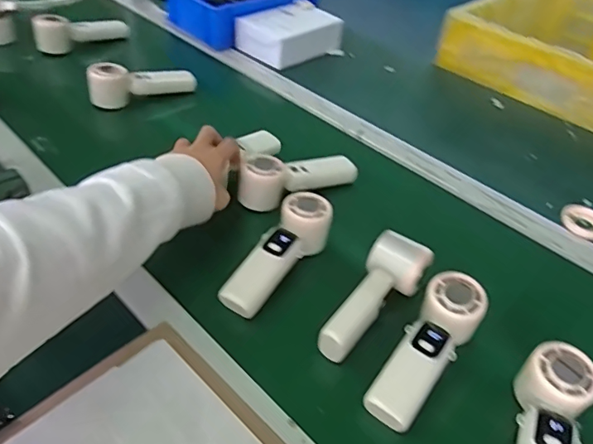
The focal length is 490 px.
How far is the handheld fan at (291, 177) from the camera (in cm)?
65.2
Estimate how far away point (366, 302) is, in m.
0.480
